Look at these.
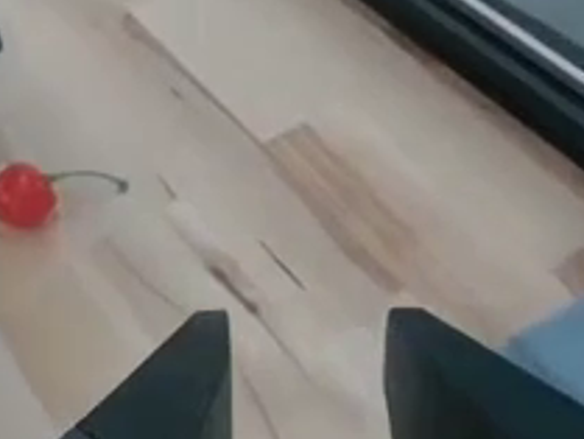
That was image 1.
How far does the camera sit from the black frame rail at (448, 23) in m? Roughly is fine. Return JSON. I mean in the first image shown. {"answer_m": 0.41}
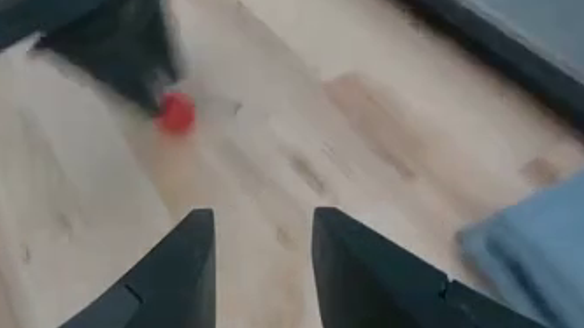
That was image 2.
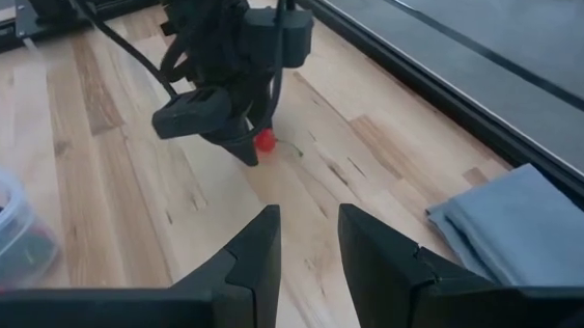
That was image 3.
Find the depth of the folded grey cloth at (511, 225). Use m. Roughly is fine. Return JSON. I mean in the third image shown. {"answer_m": 0.27}
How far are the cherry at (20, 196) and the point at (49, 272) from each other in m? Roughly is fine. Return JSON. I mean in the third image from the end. {"answer_m": 0.03}
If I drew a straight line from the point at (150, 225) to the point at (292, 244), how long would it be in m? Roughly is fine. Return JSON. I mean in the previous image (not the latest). {"answer_m": 0.08}
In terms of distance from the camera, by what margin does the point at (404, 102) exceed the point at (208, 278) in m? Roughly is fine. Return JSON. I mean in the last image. {"answer_m": 0.33}
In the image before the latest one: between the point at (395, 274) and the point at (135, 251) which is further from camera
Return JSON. {"answer": "point at (135, 251)"}
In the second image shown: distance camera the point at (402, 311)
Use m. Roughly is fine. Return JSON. {"answer_m": 0.07}
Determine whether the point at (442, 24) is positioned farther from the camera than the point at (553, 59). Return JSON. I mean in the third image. {"answer": true}
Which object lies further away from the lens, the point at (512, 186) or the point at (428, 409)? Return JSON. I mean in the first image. {"answer": "point at (512, 186)"}
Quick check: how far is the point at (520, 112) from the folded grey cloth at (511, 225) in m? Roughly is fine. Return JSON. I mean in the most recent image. {"answer_m": 1.59}
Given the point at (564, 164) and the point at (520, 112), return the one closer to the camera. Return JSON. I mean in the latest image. {"answer": "point at (564, 164)"}
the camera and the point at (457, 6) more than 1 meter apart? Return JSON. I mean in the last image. {"answer": true}
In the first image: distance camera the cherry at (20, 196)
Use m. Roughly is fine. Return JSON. {"answer_m": 0.35}
